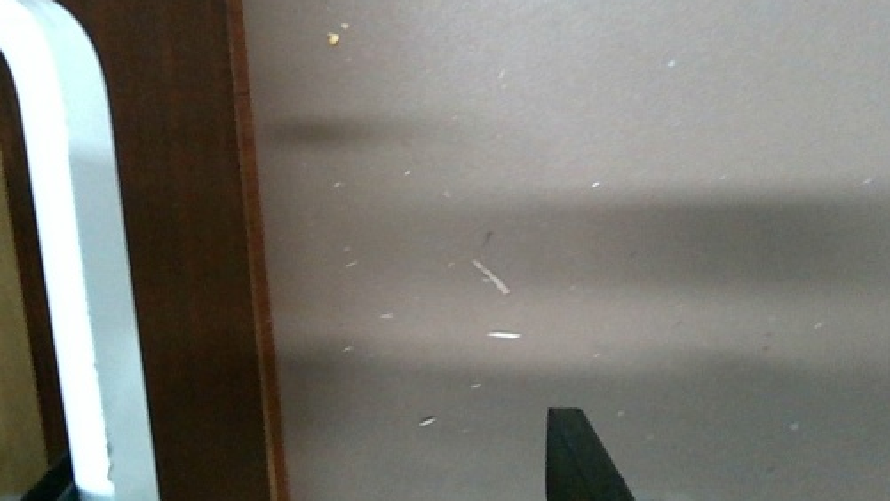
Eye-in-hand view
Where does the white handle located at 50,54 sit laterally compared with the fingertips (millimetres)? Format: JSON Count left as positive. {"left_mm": 43}
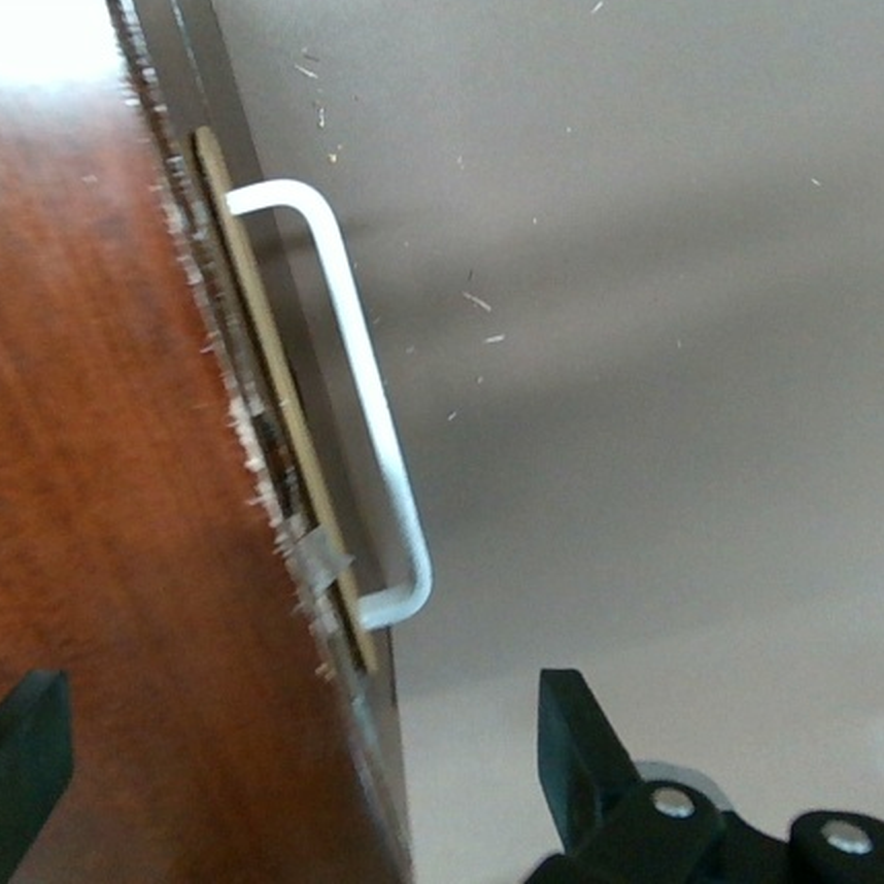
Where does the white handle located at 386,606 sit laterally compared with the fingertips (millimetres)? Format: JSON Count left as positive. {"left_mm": -22}
